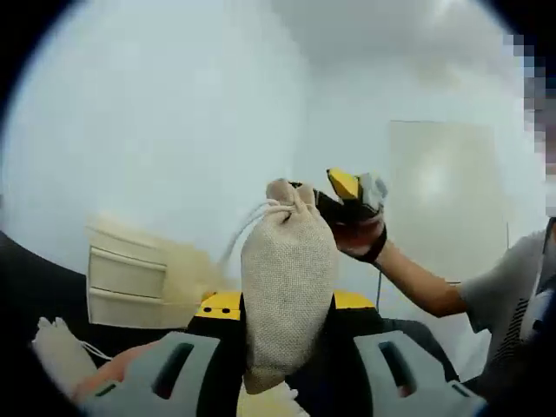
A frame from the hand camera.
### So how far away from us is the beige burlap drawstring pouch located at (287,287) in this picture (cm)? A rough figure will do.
9 cm

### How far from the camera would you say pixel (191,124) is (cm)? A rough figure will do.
47 cm

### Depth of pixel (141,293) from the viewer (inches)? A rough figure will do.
8 in

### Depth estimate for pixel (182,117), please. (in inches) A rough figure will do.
17 in

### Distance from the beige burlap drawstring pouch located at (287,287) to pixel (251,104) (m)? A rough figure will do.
0.77 m

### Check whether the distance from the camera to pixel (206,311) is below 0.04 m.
nope

